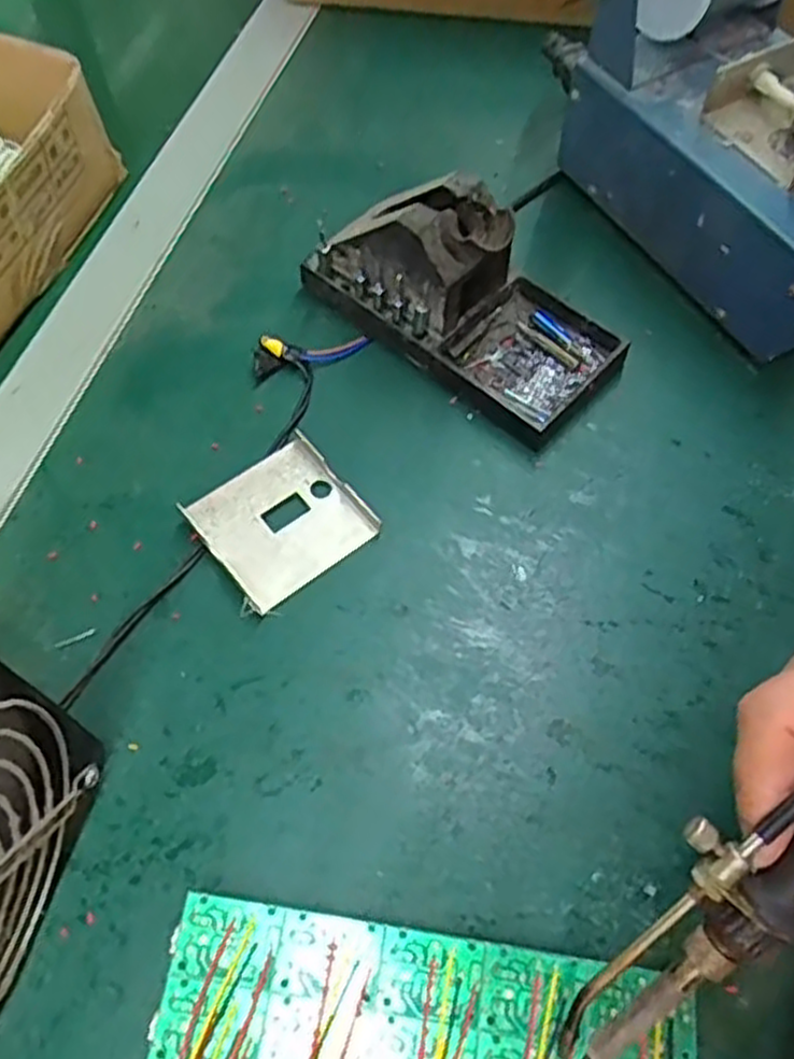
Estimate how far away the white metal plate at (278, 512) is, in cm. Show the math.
Endpoints: (217, 562), (338, 477)
Real span ≈ 6.8 cm
Span in the image = sqrt((338 - 217)^2 + (562 - 477)^2) = 148 px
Focal length ≈ 820 px
Depth = focal length * real span / span in the image = 820 * 6.8 / 148 = 37.7 cm
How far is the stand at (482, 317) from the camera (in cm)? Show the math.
Endpoints: (368, 209), (573, 415)
Real span ≈ 14.4 cm
Span in the image = sqrt((573 - 368)^2 + (415 - 209)^2) = 291 px
Depth = focal length * real span / span in the image = 820 * 14.4 / 291 = 40.6 cm
